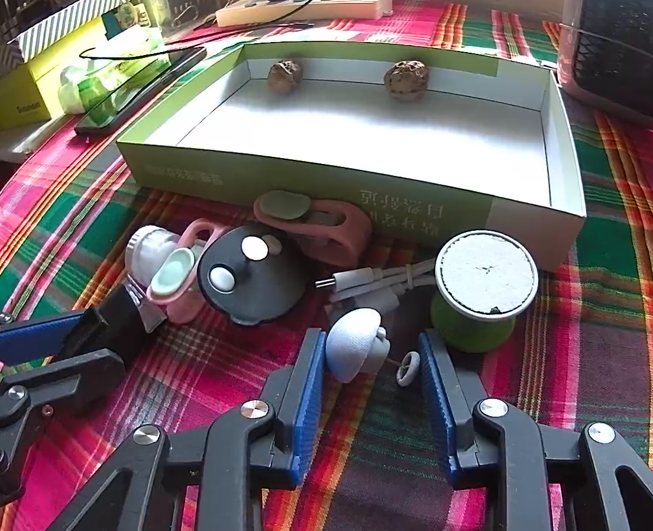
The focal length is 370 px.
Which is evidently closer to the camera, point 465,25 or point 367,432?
point 367,432

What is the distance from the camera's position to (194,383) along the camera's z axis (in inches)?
5.15

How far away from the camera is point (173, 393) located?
129mm

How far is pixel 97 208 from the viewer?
0.209 metres

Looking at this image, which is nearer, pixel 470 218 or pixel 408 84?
pixel 470 218

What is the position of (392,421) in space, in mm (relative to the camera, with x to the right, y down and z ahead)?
(21, 53, 113)

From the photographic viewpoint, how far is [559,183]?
14.7 centimetres

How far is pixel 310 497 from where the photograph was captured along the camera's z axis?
0.101 meters

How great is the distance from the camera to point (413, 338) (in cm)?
13.0

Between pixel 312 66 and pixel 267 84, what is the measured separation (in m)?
0.041

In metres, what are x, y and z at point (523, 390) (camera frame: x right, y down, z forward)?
(0.068, 0.046, 0.110)

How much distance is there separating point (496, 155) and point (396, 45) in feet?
0.354

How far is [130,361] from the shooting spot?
13.7 centimetres

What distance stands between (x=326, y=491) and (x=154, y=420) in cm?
7.1

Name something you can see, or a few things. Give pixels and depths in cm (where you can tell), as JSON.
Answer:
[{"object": "small dark fan", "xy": [632, 41], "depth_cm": 14.6}, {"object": "black disc", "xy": [254, 280], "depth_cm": 13.6}, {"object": "green spool", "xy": [481, 295], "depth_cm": 10.2}, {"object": "green cardboard tray", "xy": [313, 189], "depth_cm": 14.9}, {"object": "white cable", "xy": [370, 276]}, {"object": "pale blue knob", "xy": [352, 343], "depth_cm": 10.9}]

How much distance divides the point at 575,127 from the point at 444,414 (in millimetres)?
229

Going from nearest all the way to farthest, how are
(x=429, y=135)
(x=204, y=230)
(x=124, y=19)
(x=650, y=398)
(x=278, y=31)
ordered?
(x=650, y=398) < (x=204, y=230) < (x=429, y=135) < (x=278, y=31) < (x=124, y=19)

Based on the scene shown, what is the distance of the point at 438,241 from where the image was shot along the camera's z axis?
0.145 metres
